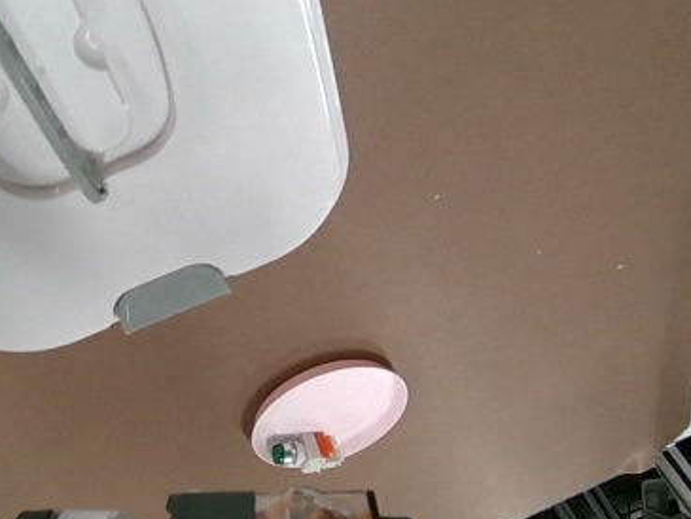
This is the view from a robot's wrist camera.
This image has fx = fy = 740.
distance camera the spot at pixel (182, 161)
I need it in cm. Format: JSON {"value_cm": 34.6}
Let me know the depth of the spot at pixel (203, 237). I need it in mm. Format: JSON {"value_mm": 381}
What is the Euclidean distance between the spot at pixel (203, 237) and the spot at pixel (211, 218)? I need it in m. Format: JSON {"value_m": 0.013}
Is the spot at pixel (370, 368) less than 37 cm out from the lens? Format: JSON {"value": false}
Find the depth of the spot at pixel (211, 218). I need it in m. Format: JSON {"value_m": 0.374}
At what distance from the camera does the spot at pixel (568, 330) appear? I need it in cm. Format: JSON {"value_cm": 90.6}
